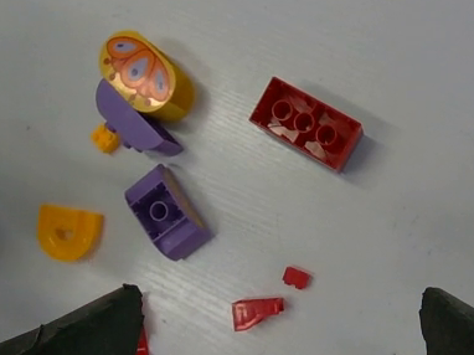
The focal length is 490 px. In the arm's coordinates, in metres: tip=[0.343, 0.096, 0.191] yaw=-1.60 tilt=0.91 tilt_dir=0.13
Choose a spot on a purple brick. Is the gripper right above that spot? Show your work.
Purple brick: pixel (142, 134)
Where the gripper would land: (346, 270)
Error right in the image ≈ -0.132 m
Error up in the image ≈ 0.089 m
Image right, in the arm's axes = (cos(yaw), sin(yaw)) = (cos(-1.60), sin(-1.60)) = (-0.029, -1.000)
Image up, in the arm's axes = (-sin(yaw), cos(yaw)) = (1.000, -0.029)
Move = error right × image right + error up × image up = -0.132 × (-0.029, -1.000) + 0.089 × (1.000, -0.029) = (0.093, 0.129) m
New position = tip + move = (0.343, 0.096) + (0.093, 0.129) = (0.436, 0.225) m
Length of the move = √(0.093² + 0.129²) = 0.159 m
Lined up (within 0.02 m)? 0.159 ≥ 0.02, so no
